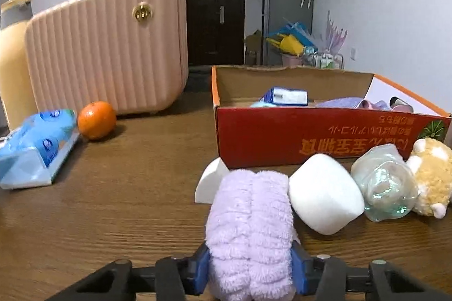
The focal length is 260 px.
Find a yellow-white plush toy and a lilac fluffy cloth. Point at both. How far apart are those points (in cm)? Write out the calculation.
Yellow-white plush toy: at (444, 178), depth ≈ 19.0 cm
Lilac fluffy cloth: at (249, 230), depth ≈ 13.7 cm
Offset across the image ≈ 18.3 cm
Depth offset = 19.0 - 13.7 = 5.3 cm
Total distance = √(offset across the image² + depth offset²) = √(18.3² + 5.3²) = 19.1 cm
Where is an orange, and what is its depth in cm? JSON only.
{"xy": [97, 117], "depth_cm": 31.9}
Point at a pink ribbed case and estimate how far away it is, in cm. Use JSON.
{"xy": [90, 51], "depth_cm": 31.4}
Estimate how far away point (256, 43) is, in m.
3.674
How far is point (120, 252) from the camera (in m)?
0.181
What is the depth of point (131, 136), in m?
0.346
